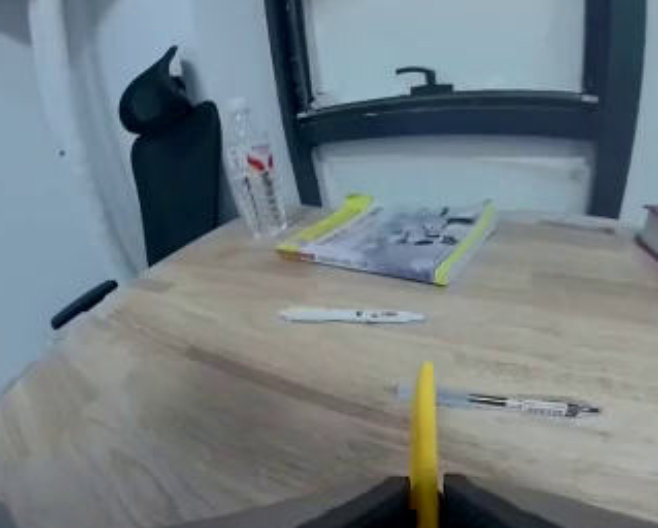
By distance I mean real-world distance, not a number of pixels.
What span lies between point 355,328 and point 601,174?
69.5 centimetres

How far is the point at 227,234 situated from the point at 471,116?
25.12 inches

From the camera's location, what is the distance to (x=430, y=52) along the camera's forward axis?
75.4cm

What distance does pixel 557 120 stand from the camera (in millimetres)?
586

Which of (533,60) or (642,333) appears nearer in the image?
(642,333)

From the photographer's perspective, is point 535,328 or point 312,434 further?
point 535,328

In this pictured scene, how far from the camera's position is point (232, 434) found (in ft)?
0.677

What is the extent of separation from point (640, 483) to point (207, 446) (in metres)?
0.277

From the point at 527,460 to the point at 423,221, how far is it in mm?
361

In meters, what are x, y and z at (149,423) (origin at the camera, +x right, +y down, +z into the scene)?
(-0.158, 0.123, 0.238)

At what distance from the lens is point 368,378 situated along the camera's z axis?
0.718 ft

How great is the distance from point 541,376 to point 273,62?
1.112 metres

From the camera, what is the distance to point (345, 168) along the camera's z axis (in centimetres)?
108.4

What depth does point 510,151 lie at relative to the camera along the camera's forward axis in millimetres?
723

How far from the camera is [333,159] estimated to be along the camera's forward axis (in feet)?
3.615

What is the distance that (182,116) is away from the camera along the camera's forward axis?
812 millimetres

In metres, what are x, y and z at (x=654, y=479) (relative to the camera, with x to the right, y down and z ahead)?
(0.166, 0.112, 0.078)

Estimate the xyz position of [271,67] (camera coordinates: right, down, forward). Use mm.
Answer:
(-207, -617, 964)

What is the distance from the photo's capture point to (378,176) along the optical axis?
101.8 centimetres

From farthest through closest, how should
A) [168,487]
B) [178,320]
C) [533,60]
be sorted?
[533,60] → [178,320] → [168,487]

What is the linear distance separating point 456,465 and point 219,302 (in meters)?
0.336

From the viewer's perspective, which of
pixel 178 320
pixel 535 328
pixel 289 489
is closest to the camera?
pixel 289 489

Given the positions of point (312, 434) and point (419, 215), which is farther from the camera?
point (419, 215)
